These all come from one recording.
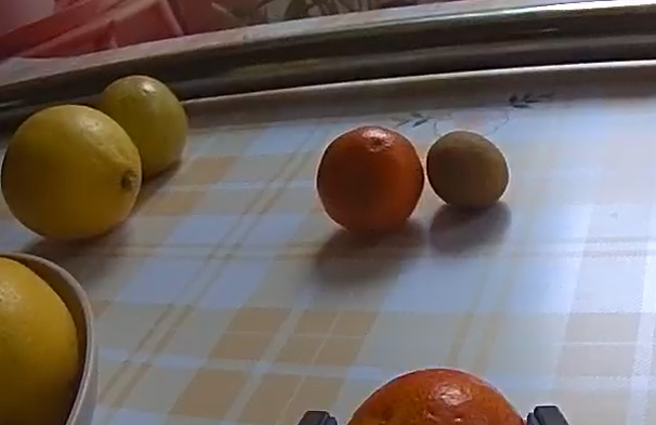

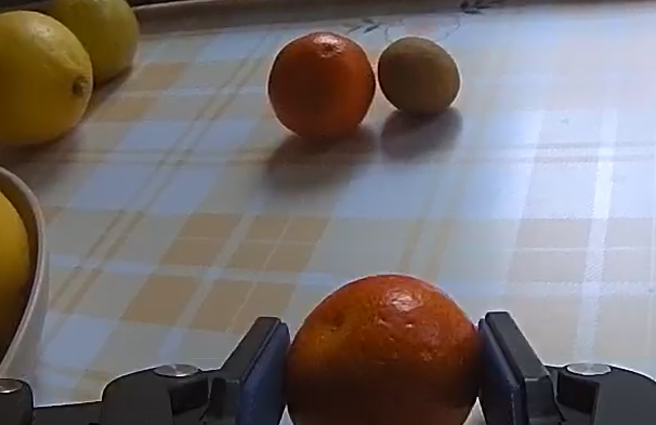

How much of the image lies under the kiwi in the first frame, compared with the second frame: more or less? less
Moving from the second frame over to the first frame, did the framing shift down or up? up
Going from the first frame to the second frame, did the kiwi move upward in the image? yes
